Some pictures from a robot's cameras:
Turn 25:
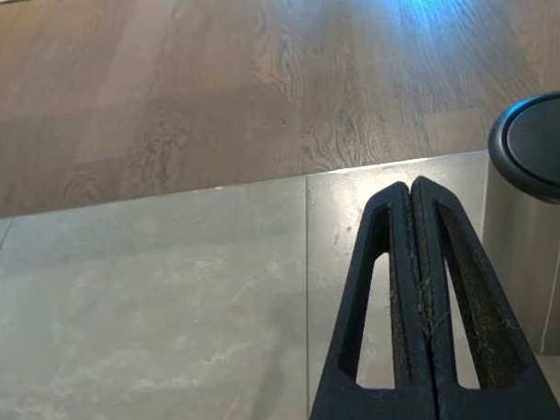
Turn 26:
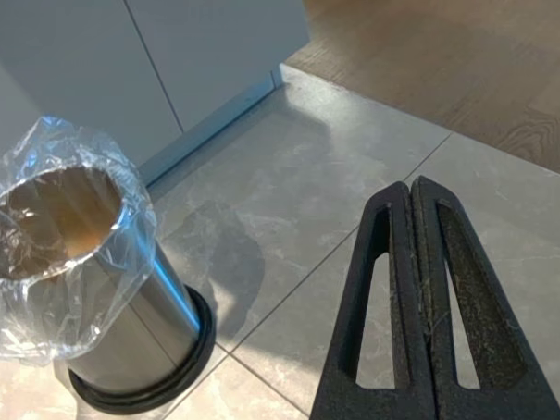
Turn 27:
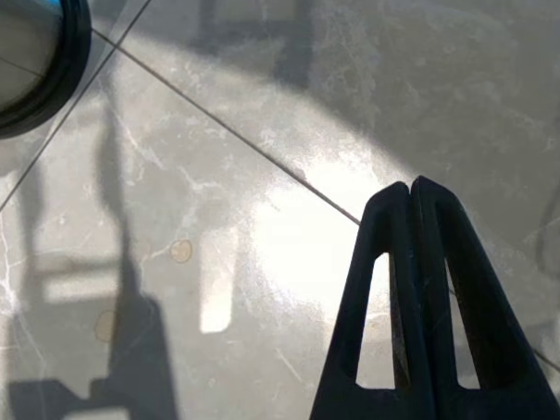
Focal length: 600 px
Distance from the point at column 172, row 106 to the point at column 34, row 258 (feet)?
0.7
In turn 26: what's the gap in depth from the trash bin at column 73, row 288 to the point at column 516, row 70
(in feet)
1.7
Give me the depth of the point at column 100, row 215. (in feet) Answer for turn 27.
2.2
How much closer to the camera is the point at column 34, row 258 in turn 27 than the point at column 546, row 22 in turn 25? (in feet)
2.2
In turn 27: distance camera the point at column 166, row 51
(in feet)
2.1
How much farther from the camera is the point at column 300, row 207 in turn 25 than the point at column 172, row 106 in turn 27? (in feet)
1.5
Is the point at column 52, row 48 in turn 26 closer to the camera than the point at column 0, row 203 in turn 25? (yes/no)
Yes
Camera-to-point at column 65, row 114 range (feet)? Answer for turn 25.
4.9
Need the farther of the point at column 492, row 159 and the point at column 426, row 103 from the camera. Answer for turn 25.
point at column 426, row 103
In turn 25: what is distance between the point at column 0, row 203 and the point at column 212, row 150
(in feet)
1.5
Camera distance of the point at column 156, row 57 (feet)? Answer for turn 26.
3.4
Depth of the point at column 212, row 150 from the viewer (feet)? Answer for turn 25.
4.2
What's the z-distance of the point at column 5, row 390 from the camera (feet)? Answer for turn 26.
3.2
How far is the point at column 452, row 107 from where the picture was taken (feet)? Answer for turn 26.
3.9
